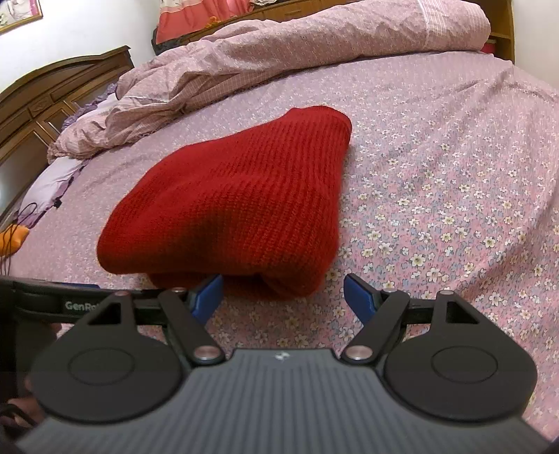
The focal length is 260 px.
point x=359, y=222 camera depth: 230mm.
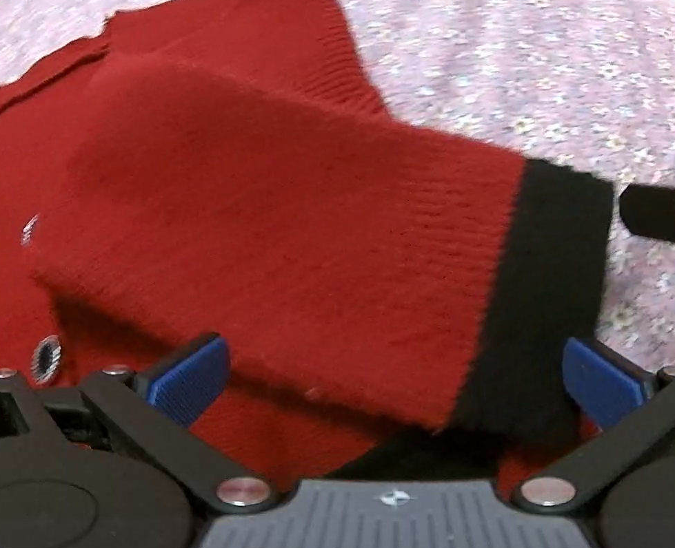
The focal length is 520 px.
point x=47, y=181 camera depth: 251mm.
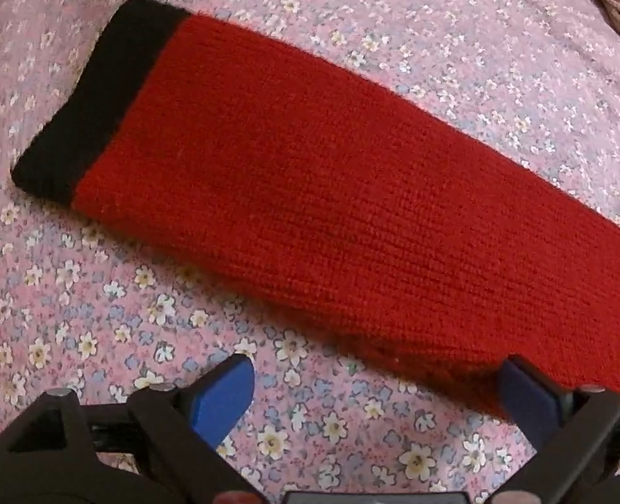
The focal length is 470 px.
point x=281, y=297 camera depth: 157mm.
